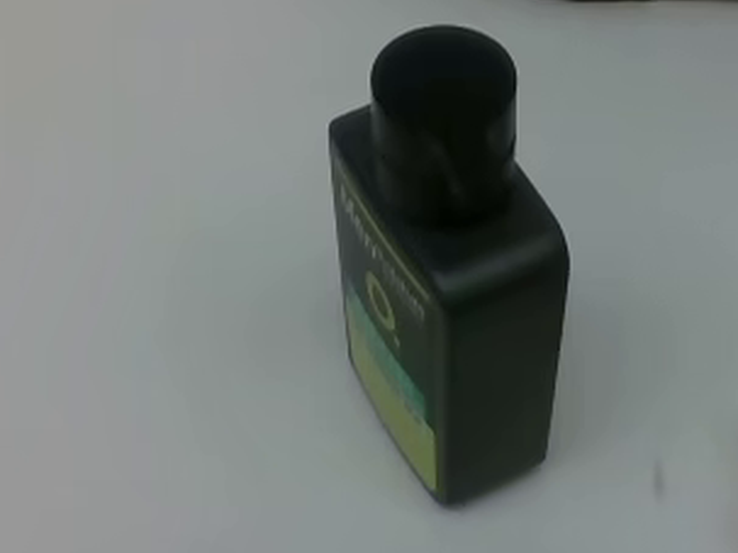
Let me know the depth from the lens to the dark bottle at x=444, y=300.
0.339 meters

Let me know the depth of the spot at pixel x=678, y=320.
0.460 meters

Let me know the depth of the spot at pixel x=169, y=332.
0.463 meters

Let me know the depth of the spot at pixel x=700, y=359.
0.450 meters

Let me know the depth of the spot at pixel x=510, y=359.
0.366 meters

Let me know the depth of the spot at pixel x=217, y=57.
0.535 meters

